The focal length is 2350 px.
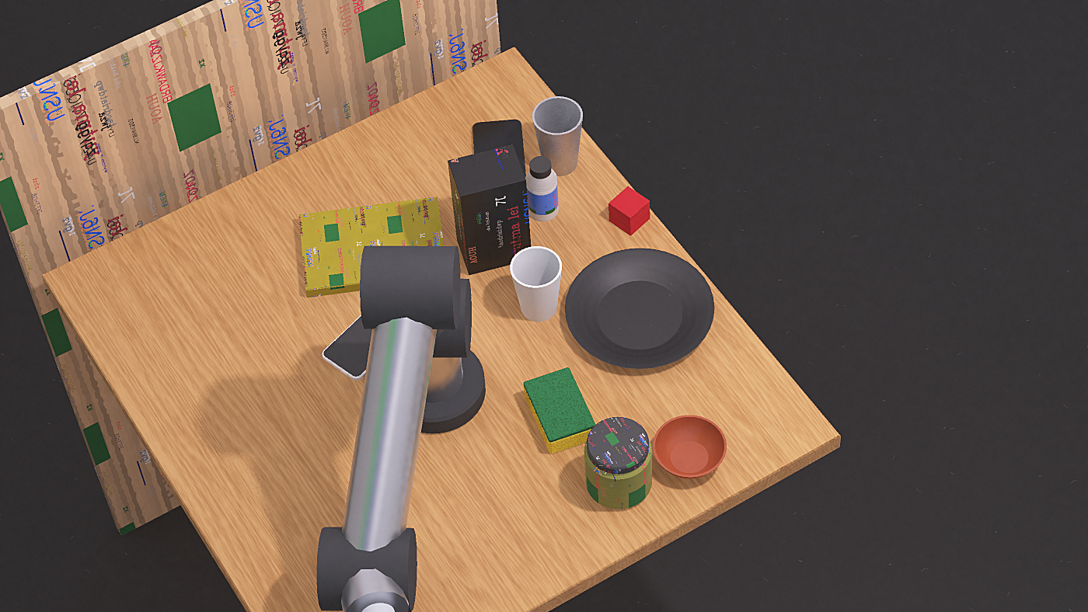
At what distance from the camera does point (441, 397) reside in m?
3.07

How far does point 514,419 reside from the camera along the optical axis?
3095 mm

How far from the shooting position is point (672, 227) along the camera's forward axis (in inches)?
168.50

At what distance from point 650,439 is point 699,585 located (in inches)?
32.72

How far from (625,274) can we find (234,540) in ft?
2.13

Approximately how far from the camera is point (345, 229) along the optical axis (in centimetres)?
327.3

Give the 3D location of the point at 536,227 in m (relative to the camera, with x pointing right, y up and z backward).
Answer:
(-0.010, 0.110, -3.283)

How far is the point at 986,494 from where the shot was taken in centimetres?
392.0

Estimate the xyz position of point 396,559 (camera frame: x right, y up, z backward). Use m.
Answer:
(-0.177, -0.304, -2.824)

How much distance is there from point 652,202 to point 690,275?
3.691 ft

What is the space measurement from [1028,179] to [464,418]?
1.63 m

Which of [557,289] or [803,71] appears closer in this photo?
[557,289]

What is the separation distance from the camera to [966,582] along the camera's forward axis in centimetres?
382.3

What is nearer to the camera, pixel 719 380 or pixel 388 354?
pixel 388 354

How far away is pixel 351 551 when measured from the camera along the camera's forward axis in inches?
111.47

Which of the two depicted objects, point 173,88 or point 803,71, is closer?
point 173,88

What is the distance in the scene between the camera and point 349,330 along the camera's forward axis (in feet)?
10.44

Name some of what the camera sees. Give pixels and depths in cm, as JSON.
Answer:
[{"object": "cup", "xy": [559, 132], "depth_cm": 333.5}, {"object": "book", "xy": [356, 229], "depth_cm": 327.2}]
